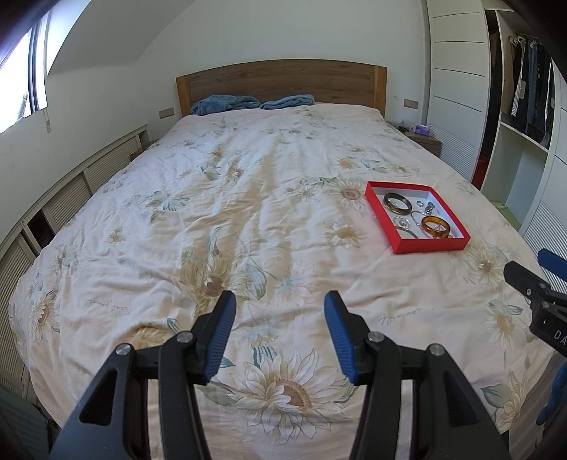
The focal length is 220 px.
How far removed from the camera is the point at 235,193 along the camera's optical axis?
20.17 inches

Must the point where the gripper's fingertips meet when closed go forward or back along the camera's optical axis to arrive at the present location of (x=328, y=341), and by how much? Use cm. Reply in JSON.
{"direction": "forward", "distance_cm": 11.6}

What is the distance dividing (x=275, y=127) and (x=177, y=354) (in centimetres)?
117.9

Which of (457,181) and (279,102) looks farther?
(279,102)

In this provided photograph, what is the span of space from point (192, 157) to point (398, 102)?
6.380 ft

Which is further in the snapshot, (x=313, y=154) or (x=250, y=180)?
(x=313, y=154)

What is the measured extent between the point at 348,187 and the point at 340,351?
20.40 inches

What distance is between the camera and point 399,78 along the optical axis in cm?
140.5

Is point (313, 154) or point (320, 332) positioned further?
point (313, 154)

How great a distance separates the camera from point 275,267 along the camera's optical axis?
1.198 feet

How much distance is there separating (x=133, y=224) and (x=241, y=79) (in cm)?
165.3

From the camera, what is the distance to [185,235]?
0.41m

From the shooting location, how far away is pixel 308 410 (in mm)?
172

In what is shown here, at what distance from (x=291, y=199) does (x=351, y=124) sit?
39.19 inches

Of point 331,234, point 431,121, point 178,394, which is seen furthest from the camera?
point 431,121

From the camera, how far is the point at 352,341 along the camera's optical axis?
7.8cm

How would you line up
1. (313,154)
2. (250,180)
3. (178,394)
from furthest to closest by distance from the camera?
1. (313,154)
2. (250,180)
3. (178,394)

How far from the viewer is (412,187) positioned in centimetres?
49.4

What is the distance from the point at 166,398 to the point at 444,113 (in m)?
2.26

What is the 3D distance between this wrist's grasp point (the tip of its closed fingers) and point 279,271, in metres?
0.23

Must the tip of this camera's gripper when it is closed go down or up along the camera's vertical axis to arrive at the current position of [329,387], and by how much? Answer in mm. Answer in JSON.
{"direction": "down", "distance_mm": 132}

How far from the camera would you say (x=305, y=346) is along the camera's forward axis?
245 mm

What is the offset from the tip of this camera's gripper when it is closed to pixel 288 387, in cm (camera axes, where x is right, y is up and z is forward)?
(0.9, -13.5, 7.5)

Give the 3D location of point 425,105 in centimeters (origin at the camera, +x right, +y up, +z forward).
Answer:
(144.1, 133.5, 151.2)

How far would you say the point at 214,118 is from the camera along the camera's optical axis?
130.9 centimetres

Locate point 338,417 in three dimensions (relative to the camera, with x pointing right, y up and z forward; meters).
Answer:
(0.061, -0.188, 0.165)

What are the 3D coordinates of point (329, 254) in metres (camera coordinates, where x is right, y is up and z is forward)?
(0.086, -0.029, 0.377)
